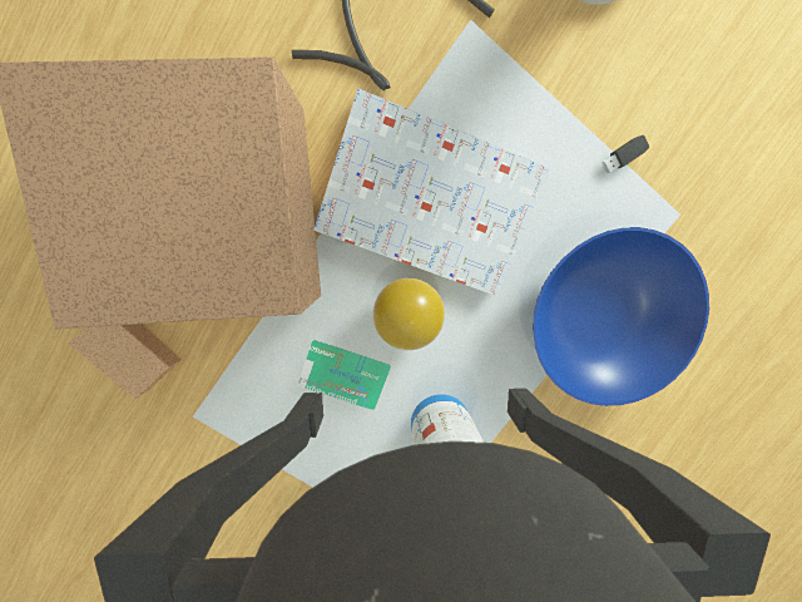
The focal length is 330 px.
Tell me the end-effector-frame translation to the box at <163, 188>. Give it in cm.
left by 16.4, then up by 10.0, then forward by 10.9

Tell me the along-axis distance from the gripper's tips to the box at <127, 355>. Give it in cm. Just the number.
16.8

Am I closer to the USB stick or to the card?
card

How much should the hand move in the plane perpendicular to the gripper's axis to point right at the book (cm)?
right by 2.5, then up by 10.4

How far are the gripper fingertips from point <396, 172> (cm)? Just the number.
22.5

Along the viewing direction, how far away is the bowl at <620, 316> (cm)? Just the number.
34.8

